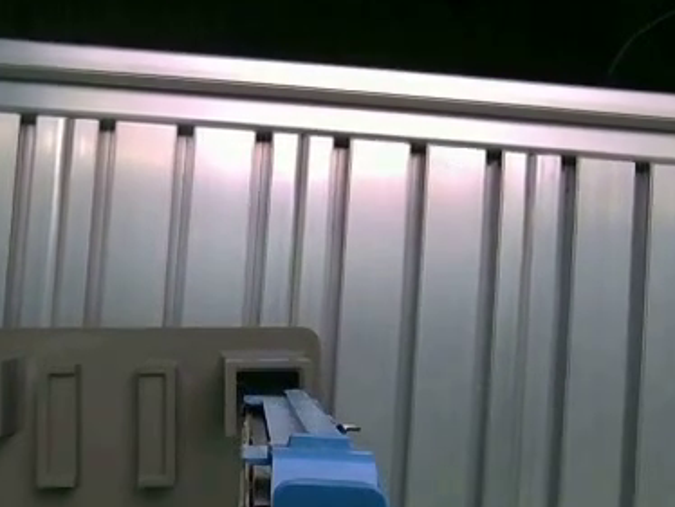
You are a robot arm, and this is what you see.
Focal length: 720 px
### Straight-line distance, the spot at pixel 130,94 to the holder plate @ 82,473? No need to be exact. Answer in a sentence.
Taking depth into account, the spot at pixel 130,94 and the holder plate @ 82,473 are 19 centimeters apart.

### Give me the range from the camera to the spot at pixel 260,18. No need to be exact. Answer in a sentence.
Looking through the camera, the spot at pixel 260,18 is about 116 centimeters away.

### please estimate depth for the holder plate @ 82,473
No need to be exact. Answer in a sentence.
The estimated depth of the holder plate @ 82,473 from the camera is 33 centimeters.

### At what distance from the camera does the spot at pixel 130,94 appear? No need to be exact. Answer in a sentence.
Looking through the camera, the spot at pixel 130,94 is about 35 centimeters away.

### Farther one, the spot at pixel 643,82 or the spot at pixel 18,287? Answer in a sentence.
Between the spot at pixel 643,82 and the spot at pixel 18,287, the one lying at greater depth is the spot at pixel 643,82.

